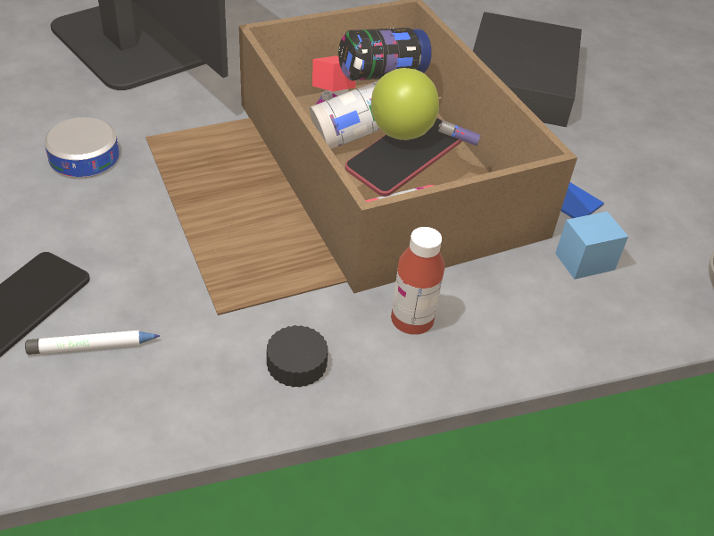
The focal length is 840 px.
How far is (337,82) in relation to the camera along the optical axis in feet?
3.59

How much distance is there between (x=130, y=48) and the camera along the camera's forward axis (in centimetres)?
121.7

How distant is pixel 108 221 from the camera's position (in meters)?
0.97

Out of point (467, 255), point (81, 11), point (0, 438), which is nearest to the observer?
point (0, 438)

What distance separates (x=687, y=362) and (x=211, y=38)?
0.67m

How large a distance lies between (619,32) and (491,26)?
25.6 centimetres

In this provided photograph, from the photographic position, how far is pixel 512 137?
1.01m

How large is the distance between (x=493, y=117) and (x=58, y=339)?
1.870 feet

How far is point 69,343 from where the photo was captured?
0.82 m

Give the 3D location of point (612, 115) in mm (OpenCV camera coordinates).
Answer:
(365, -217, 1197)

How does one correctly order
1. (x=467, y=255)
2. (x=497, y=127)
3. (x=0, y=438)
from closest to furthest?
(x=0, y=438) → (x=467, y=255) → (x=497, y=127)

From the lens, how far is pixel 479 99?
1.06 meters

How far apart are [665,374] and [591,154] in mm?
363

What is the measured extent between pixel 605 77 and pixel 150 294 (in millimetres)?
773

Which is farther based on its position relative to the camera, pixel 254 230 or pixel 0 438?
pixel 254 230

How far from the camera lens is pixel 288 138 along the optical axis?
992mm

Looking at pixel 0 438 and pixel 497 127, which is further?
pixel 497 127

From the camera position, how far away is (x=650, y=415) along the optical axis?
5.338 feet

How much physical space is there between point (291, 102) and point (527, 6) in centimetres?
63.7

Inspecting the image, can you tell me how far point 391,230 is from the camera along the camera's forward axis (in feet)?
2.85

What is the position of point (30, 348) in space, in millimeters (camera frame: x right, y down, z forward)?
(-318, 79, 817)

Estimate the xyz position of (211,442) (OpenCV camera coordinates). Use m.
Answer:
(-0.134, 0.160, 0.769)

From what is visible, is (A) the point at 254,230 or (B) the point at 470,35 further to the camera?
(B) the point at 470,35
